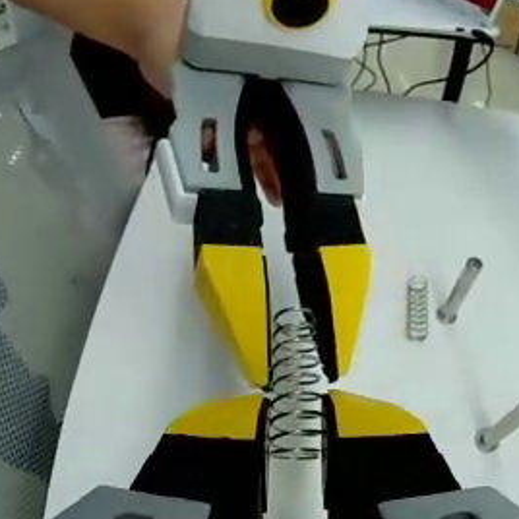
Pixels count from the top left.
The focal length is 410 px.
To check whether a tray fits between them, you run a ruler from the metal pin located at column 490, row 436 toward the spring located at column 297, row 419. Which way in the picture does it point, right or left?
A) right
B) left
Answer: B
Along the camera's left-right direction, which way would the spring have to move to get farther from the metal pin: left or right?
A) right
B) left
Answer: B
